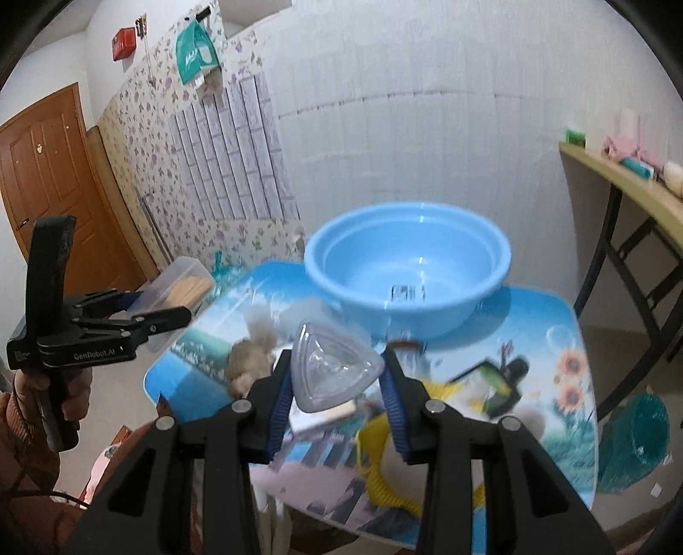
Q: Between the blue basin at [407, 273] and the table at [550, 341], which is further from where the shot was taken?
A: blue basin
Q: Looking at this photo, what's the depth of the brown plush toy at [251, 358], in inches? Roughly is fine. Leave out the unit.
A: 10
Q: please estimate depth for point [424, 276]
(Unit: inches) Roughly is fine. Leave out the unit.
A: 15
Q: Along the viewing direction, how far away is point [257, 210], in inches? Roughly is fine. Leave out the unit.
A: 41
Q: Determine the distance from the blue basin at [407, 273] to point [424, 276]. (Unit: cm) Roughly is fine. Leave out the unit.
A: 3
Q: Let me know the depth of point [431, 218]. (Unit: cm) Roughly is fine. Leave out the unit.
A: 39
